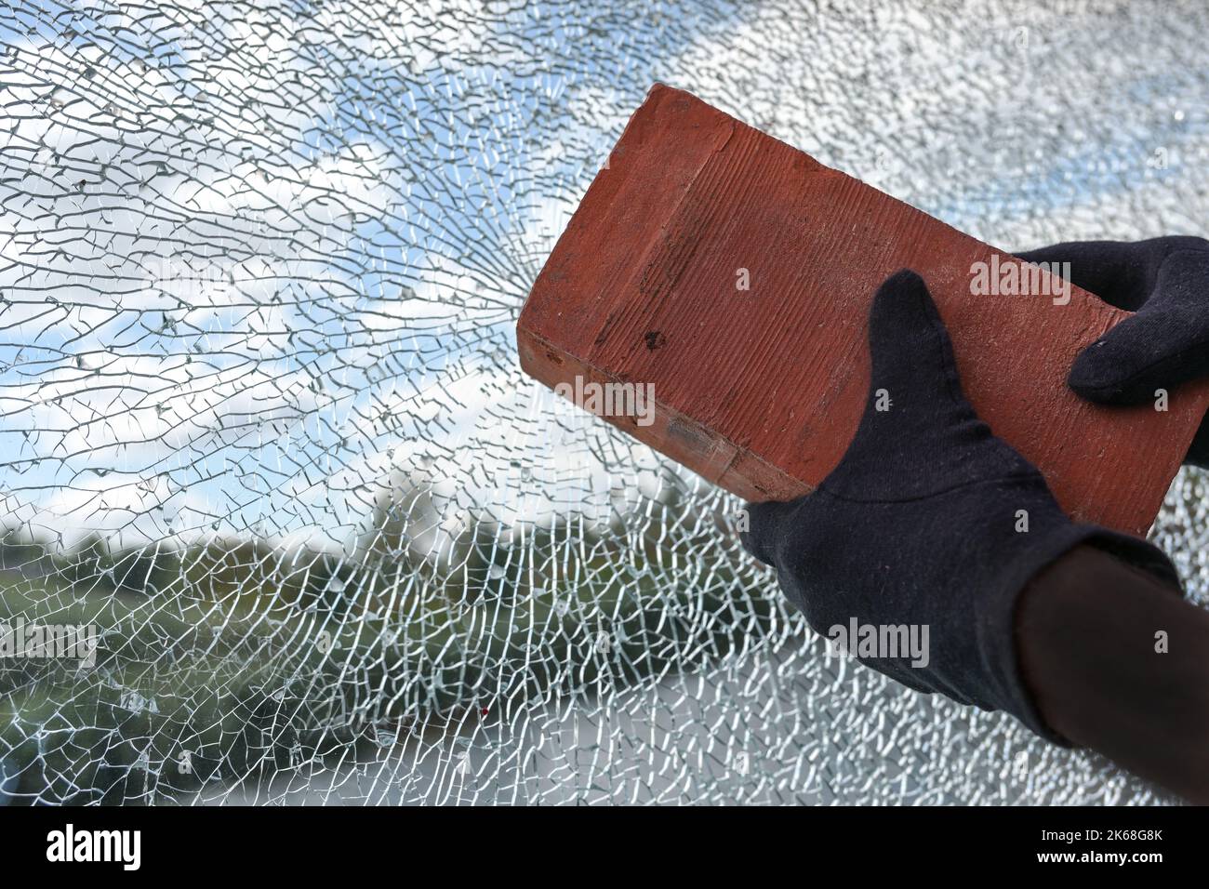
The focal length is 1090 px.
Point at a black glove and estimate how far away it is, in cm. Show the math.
Position in the image: (927, 522)
Endpoints: (881, 289), (982, 707)
Apparent size = sqrt((982 - 881)^2 + (707 - 289)^2) = 430 px
Real size ≈ 15.5 cm
Depth = focal length * real size / apparent size = 1090 * 15.5 / 430 = 39.3 cm
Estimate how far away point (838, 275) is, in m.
0.45
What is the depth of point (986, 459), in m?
0.39
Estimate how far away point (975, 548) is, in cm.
35.7
